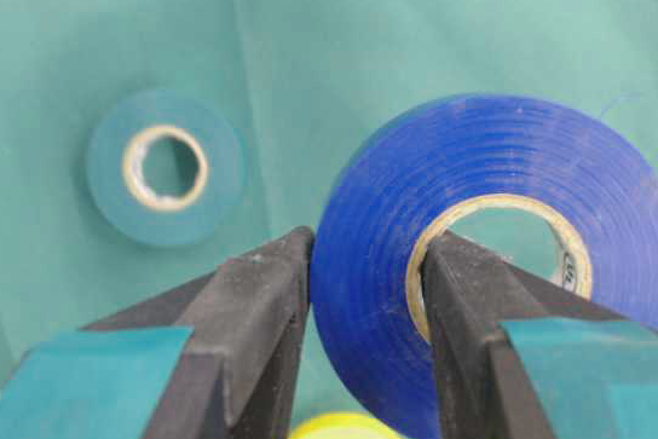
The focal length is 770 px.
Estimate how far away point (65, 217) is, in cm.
37.7
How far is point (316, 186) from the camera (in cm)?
38.0
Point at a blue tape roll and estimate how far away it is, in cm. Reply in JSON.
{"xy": [153, 219], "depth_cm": 36.2}
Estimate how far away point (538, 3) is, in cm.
37.5
